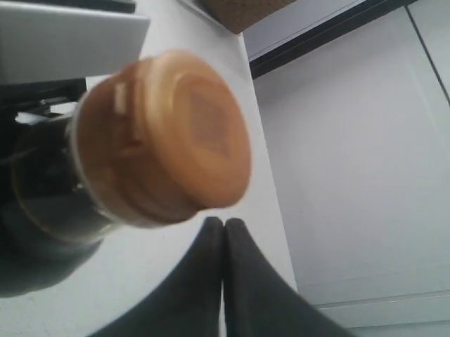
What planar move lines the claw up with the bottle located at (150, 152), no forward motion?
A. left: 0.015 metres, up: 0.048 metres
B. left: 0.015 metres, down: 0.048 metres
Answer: A
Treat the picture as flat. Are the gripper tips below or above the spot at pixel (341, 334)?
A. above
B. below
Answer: A
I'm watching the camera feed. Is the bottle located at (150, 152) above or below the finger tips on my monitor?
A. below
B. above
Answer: B
